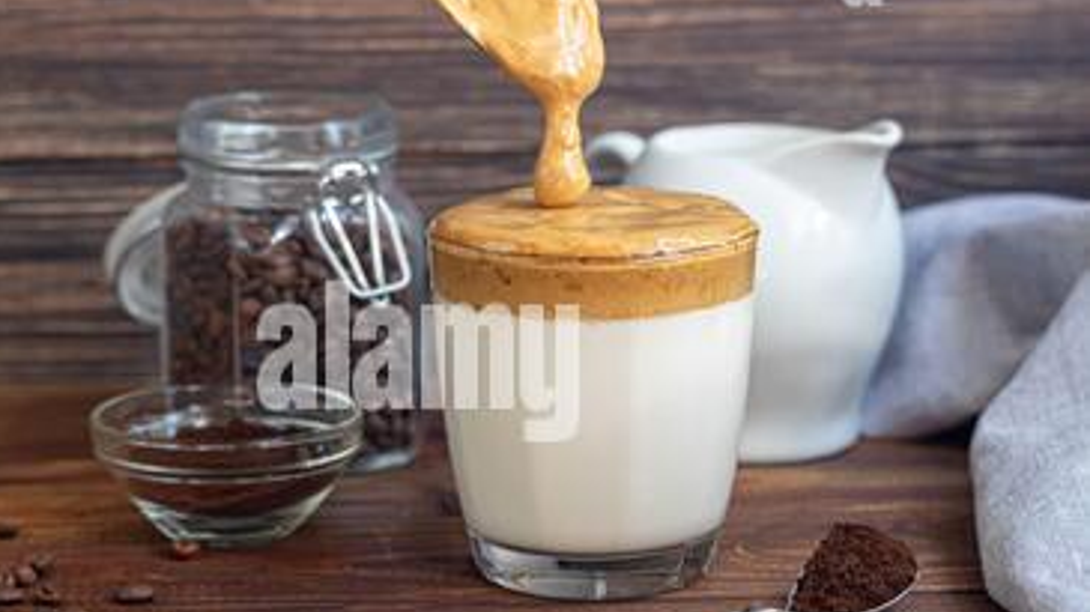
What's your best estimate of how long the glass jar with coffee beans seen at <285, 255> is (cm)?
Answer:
12.5 centimeters
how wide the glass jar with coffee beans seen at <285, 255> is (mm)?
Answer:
83 millimeters
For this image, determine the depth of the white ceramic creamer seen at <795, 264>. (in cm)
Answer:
98.1 centimeters
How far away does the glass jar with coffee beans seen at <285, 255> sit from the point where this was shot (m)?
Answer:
0.985 meters
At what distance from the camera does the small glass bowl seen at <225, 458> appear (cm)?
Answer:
92.4 centimeters
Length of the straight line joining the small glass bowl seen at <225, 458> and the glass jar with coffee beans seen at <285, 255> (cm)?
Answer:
8.7 centimeters
